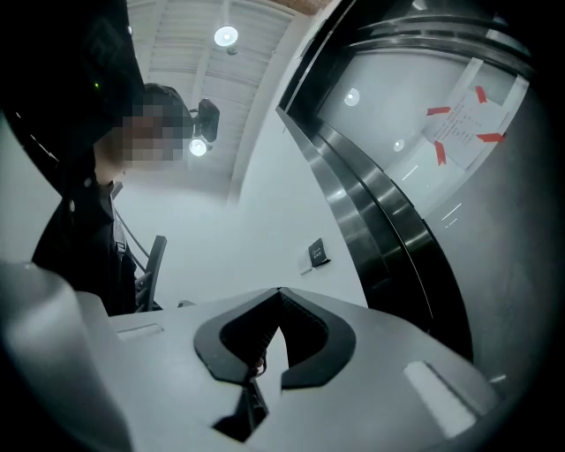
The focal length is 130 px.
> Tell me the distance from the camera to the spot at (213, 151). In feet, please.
13.6 ft.
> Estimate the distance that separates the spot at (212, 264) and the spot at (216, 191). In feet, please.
8.5 ft.
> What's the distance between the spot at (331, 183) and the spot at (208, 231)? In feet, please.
12.3 ft.
